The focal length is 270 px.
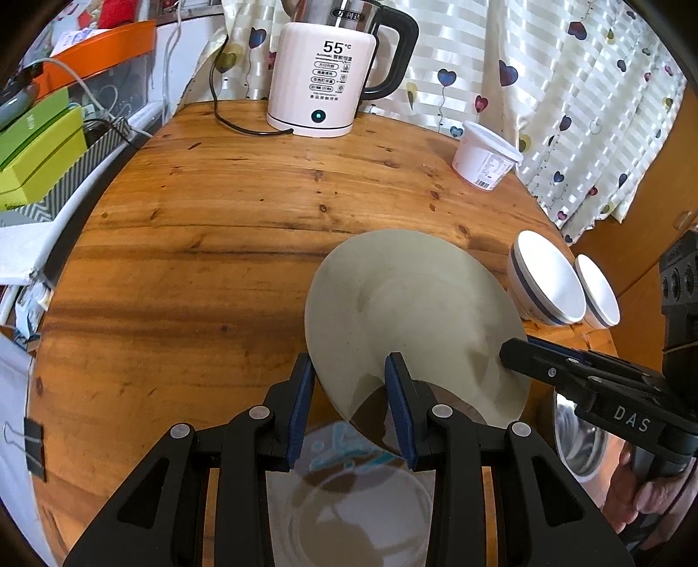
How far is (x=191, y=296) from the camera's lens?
0.178 metres

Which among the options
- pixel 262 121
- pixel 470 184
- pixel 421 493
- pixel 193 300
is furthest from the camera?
pixel 470 184

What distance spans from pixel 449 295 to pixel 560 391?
96mm

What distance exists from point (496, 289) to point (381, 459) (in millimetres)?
139

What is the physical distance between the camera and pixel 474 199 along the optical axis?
0.367 metres

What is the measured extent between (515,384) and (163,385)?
229 mm

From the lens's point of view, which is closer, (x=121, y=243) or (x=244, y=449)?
(x=244, y=449)

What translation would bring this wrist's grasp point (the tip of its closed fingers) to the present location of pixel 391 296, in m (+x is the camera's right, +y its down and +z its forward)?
(0.027, -0.032, 0.026)

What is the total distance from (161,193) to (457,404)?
0.325 metres

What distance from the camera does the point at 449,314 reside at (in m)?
0.163

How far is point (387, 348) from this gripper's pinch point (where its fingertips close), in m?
0.024

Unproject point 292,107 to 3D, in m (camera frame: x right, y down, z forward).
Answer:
(-0.078, -0.262, 0.311)

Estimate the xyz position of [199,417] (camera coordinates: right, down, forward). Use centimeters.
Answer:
(-9.2, 7.9, 13.6)

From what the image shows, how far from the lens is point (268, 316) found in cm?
18.6

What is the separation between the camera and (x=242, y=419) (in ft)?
0.240

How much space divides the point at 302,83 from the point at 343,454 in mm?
405

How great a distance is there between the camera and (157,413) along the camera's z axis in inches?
5.05

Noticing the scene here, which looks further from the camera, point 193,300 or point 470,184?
point 470,184

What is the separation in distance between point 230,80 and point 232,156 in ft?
1.042

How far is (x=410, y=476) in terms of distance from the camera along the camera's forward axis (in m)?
0.140

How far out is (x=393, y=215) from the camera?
0.931 feet

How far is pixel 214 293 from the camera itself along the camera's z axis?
184mm

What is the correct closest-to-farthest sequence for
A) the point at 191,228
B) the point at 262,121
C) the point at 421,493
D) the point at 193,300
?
1. the point at 421,493
2. the point at 193,300
3. the point at 191,228
4. the point at 262,121

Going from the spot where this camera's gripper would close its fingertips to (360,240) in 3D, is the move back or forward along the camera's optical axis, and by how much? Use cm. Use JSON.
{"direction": "forward", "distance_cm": 3.2}

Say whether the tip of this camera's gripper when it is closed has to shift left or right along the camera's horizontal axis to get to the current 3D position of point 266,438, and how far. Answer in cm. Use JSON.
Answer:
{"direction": "left", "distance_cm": 2.5}

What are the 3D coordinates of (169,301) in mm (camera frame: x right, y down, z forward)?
(-134, 7, 171)
